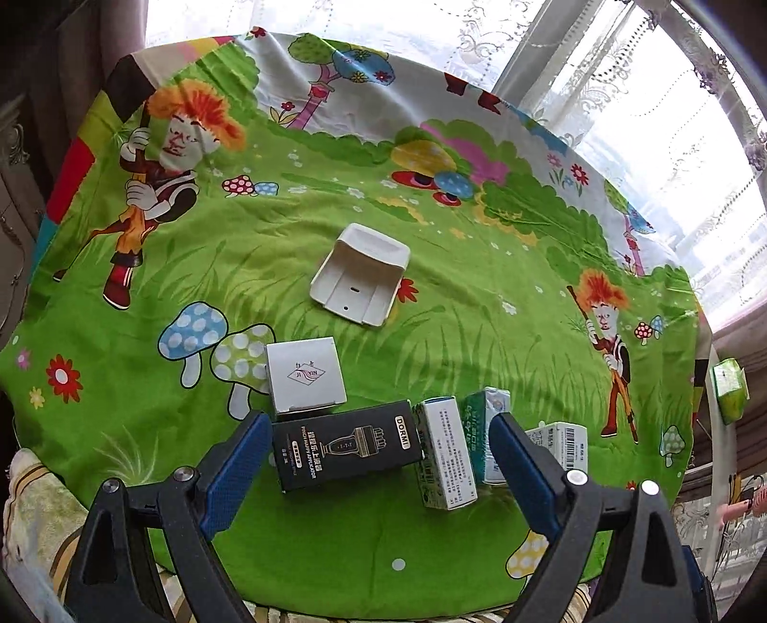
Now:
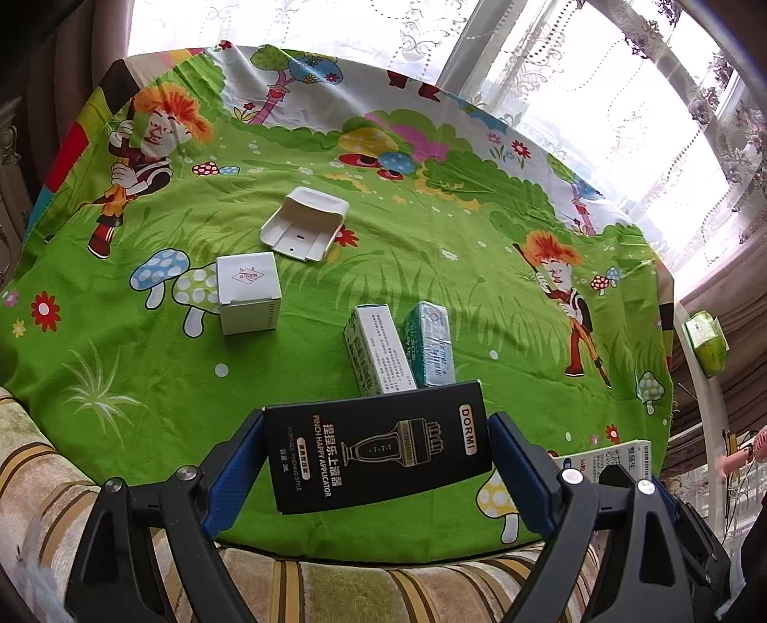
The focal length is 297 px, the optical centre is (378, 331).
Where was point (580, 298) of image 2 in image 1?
[623, 346]
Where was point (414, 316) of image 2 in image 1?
[478, 403]
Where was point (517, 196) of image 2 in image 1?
[573, 229]
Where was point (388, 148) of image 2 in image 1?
[445, 166]
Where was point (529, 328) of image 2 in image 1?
[576, 388]
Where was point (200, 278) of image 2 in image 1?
[242, 345]
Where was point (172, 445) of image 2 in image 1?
[230, 534]
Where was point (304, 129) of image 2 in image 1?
[351, 137]
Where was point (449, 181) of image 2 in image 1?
[508, 209]
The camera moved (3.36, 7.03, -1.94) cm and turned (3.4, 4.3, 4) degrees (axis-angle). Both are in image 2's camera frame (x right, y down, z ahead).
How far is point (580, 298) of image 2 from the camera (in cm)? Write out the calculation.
Same point in image 1: (623, 346)
Lens distortion: too large to triangulate
Depth ≈ 38.5 cm
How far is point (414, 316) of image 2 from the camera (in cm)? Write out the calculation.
Same point in image 1: (478, 403)
Lens distortion: small
Without the rotation = (478, 403) rotated by (-3.4, -4.3, -4) degrees = (460, 414)
Shift in y = 414 - 316 = 98 px
Pixels from centre = 414 - 331 = 83 px
Depth = (focal length * move down - pixels from centre * move ahead) / shift = (297 * 7.03 - 83 * (-1.94)) / 98 = (2087.91 - (-161.02)) / 98 = 2248.93 / 98 = 22.9 cm
